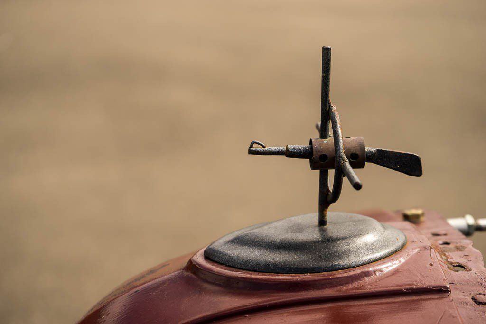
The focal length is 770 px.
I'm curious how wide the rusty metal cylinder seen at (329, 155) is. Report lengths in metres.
0.017m.
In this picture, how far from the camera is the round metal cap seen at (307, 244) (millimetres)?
414mm.
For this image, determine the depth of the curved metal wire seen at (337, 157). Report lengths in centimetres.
40.4cm.
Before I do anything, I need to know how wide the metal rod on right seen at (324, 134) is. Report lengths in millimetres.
4mm.
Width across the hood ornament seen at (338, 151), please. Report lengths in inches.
3.7in.
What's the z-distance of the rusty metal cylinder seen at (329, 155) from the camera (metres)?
0.425m.
